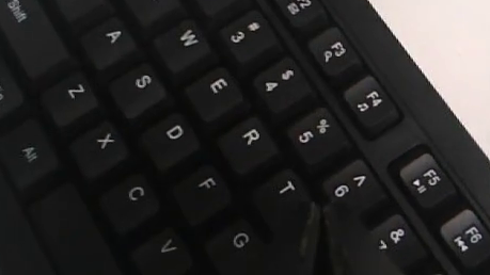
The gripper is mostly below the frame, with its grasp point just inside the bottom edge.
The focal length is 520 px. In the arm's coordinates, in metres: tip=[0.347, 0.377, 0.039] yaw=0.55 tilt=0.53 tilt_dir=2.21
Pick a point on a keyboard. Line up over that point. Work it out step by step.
Keyboard: pixel (188, 75)
Spot straight below the gripper: (322, 256)
Error right in the image ≈ -0.043 m
Error up in the image ≈ 0.054 m
Image right, in the arm's axes = (cos(yaw), sin(yaw)) = (cos(0.55), sin(0.55)) = (0.853, 0.523)
Image up, in the arm's axes = (-sin(yaw), cos(yaw)) = (-0.523, 0.853)
Move = error right × image right + error up × image up = -0.043 × (0.853, 0.523) + 0.054 × (-0.523, 0.853) = (-0.065, 0.024) m
Goal = tip + move = (0.347, 0.377) + (-0.065, 0.024) = (0.282, 0.401) m
Length of the move = √((-0.065)² + 0.024²) = 0.069 m
Lined up before moving (within 0.02 m)? 0.069 ≥ 0.02, so no
